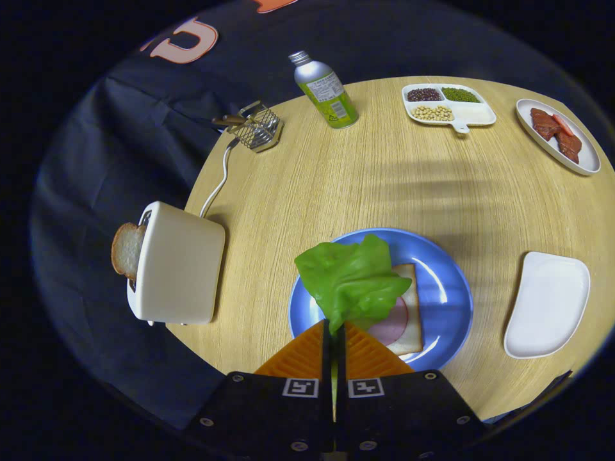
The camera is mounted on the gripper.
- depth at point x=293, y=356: 9.0 centimetres.
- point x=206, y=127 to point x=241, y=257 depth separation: 46.1 centimetres.
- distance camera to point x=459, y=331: 14.2 centimetres.
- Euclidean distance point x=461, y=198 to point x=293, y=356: 25.7 centimetres.
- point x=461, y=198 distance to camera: 20.5 centimetres.
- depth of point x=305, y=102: 48.5 centimetres.
